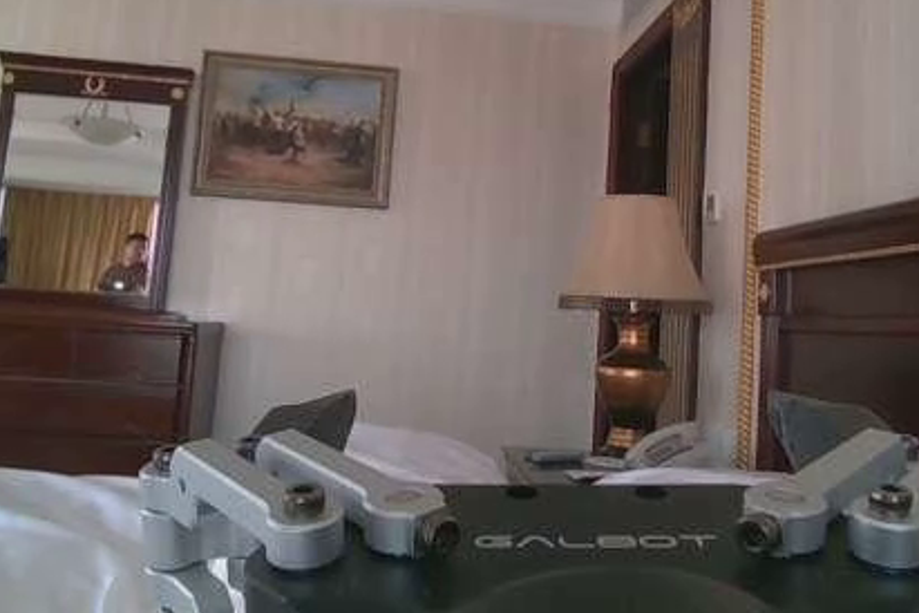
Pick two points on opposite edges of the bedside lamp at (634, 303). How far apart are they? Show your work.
Real size ≈ 56.3 cm
Opposite edges: (601, 200), (663, 394)
Size in pixels = √((663 - 601)² + (394 - 200)²) = 204 px
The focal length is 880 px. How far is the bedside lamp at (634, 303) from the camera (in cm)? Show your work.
Depth = focal length × real size / size in pixels = 880 × 56.3 / 204 = 242.9 cm
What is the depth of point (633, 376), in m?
2.353
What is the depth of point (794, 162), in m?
2.030
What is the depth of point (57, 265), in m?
3.389
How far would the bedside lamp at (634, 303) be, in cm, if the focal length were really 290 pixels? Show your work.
Depth = focal length × real size / size in pixels = 290 × 56.3 / 204 = 80.0 cm
